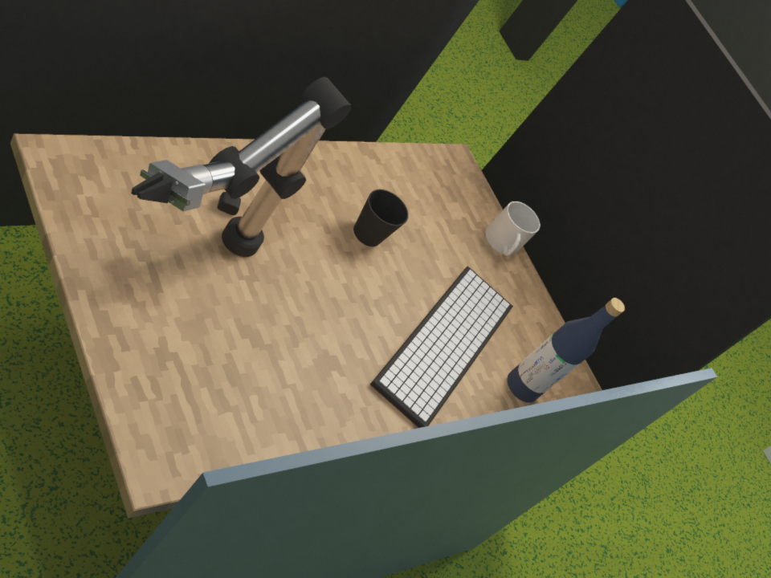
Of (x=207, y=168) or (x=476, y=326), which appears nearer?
(x=207, y=168)

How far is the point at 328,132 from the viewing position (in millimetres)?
2586

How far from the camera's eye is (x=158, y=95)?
2205 millimetres

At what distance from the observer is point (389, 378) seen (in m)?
1.845

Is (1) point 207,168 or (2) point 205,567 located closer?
(1) point 207,168

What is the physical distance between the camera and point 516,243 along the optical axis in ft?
7.152

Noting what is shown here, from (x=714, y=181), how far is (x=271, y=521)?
1151 millimetres

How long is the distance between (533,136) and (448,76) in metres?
1.332

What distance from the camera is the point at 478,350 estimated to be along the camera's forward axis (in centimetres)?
200.9

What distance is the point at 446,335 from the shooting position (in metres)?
1.983

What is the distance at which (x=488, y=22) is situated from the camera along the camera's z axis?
13.387 feet

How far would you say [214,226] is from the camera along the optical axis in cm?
186.8

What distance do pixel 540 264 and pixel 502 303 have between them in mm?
367

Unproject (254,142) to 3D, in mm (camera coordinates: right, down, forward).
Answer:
(-204, -227, 1565)

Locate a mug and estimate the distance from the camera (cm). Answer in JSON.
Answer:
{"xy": [512, 228], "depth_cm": 219.4}

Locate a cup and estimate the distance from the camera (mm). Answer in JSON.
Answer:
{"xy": [385, 211], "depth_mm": 2058}

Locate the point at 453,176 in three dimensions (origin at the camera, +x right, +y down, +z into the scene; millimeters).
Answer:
(156, -260, 2323)

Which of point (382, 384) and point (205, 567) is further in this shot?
point (382, 384)

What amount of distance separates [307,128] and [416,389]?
1.805 ft
